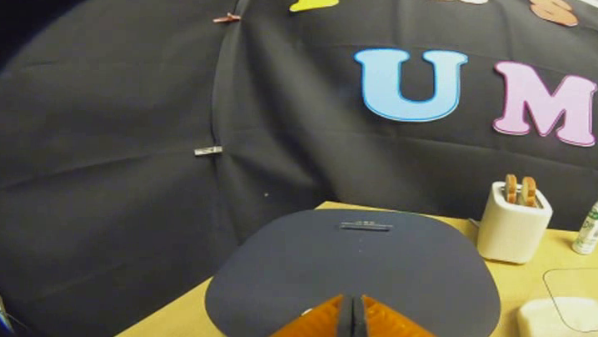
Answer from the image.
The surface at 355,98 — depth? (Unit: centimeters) 80.0
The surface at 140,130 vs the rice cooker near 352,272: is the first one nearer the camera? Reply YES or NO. NO
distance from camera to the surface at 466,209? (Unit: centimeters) 69.9
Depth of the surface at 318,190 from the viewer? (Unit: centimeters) 93.6
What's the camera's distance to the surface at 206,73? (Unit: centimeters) 96.6
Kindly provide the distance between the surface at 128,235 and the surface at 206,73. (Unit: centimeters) 73.1
